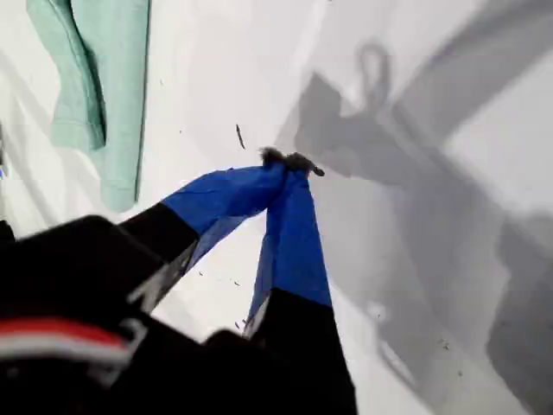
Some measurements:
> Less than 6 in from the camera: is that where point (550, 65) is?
Yes.
